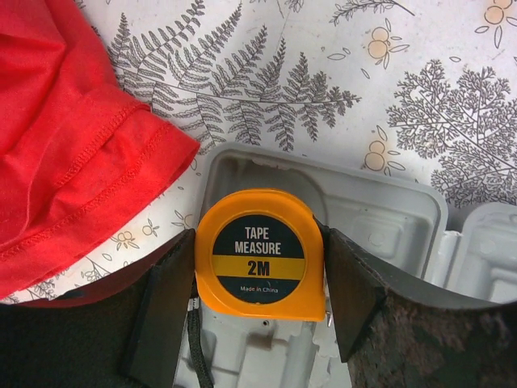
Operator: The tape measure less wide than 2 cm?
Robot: No
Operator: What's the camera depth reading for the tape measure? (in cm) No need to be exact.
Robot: 13
